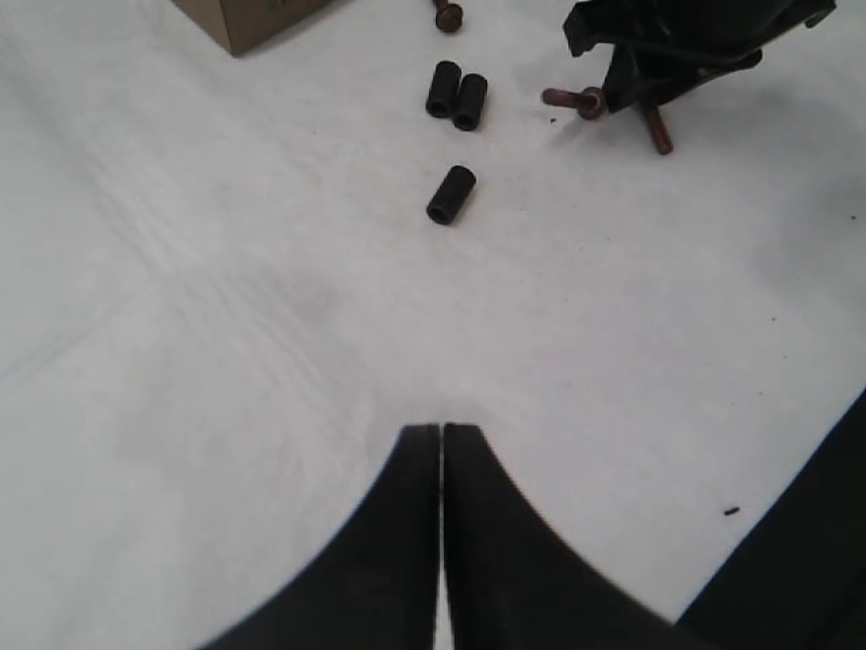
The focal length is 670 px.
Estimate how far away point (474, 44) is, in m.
0.48
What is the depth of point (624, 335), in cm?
39.0
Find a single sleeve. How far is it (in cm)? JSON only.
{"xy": [449, 194], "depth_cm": 40.0}
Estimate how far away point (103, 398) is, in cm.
34.8
